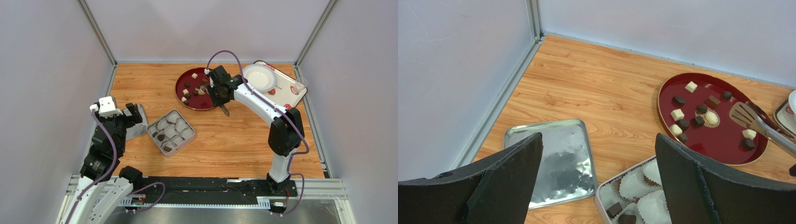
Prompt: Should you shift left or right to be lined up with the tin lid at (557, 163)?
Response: Left.

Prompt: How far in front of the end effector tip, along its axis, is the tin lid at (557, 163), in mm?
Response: 117 mm.

